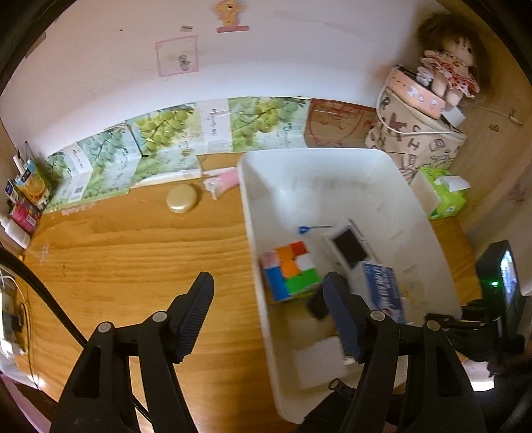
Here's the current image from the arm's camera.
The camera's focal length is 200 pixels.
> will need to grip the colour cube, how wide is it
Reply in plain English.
The colour cube measures 5 cm across.
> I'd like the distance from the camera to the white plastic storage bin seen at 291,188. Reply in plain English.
The depth of the white plastic storage bin seen at 291,188 is 34 cm.
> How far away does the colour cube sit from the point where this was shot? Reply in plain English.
From where the picture was taken, the colour cube is about 21 cm away.
